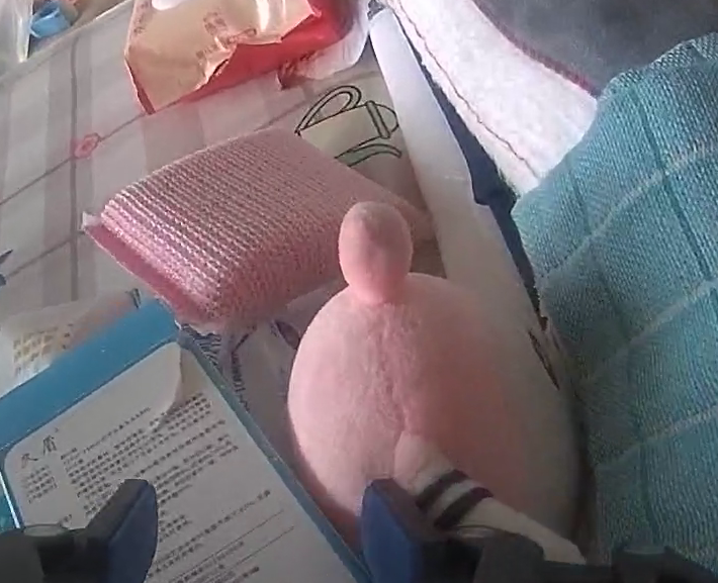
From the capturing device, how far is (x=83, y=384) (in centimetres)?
23.1

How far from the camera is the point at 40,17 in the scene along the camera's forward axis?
1.83m

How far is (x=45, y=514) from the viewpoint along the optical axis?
0.674 feet

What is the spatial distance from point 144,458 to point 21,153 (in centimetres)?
34.2

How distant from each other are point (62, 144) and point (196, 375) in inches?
11.73

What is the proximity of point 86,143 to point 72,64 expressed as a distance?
0.348 feet

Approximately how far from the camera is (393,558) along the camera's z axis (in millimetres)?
106

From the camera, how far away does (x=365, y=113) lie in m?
0.36

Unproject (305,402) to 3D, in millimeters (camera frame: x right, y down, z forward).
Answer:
(-13, 28, 191)

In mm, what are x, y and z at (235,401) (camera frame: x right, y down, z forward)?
(-34, 31, 208)

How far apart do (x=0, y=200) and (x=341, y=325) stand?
0.35 meters

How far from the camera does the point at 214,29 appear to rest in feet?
1.19

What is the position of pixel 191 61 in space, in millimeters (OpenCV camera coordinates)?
(-84, -121, 375)

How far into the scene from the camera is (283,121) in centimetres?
38.0

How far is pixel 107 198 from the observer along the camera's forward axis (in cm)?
40.5

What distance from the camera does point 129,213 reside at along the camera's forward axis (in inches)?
10.63

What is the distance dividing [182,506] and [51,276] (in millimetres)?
242
